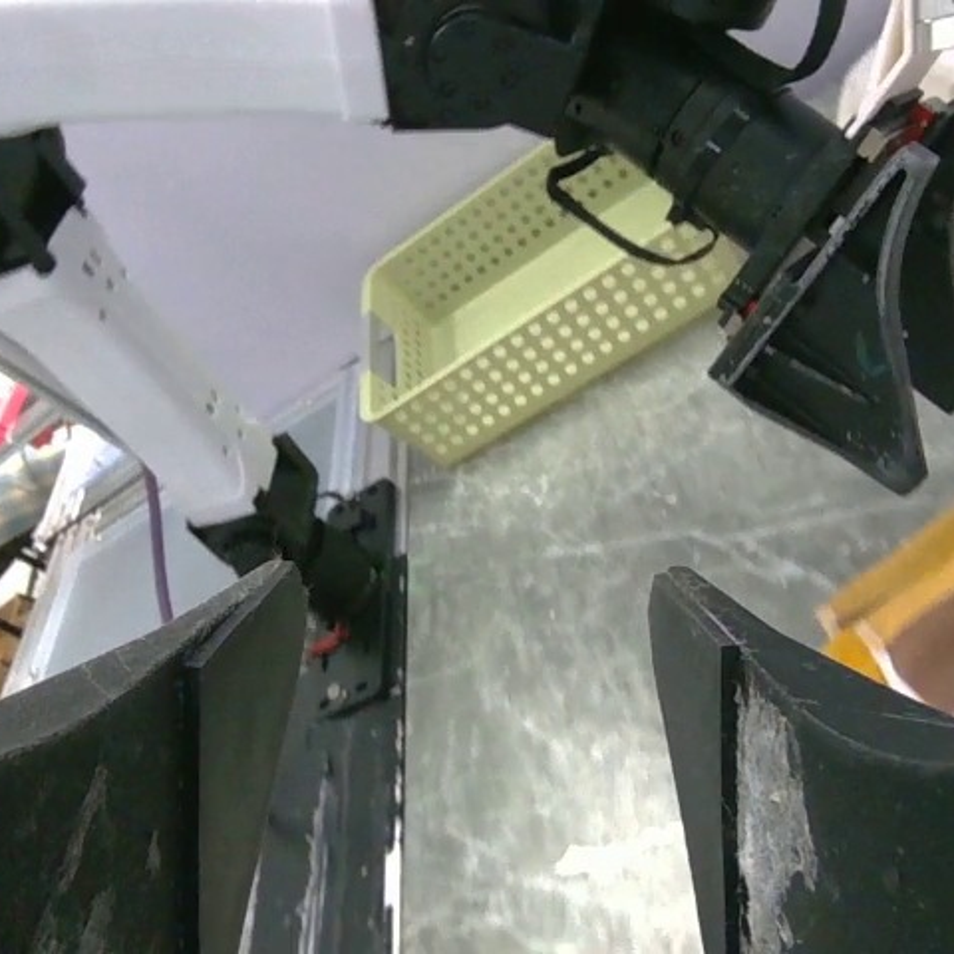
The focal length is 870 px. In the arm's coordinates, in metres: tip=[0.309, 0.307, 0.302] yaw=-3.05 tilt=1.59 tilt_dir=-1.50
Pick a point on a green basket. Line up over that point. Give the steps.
Green basket: at (567, 297)
Where the gripper would land: (917, 943)
Gap right in the image ≈ -0.089 m
Gap up in the image ≈ 0.382 m
Image right, in the arm's axes = (cos(yaw), sin(yaw)) = (cos(-3.05), sin(-3.05)) = (-0.996, -0.091)
Image up, in the arm's axes = (-sin(yaw), cos(yaw)) = (0.091, -0.996)
Move = gap right × image right + gap up × image up = -0.089 × (-0.996, -0.091) + 0.382 × (0.091, -0.996) = (0.123, -0.372) m
Target = tip + move = (0.309, 0.307) + (0.123, -0.372) = (0.432, -0.065) m
Length of the move = √(0.123² + (-0.372)²) = 0.392 m
Already lined up (within 0.02 m)? 0.392 ≥ 0.02, so no
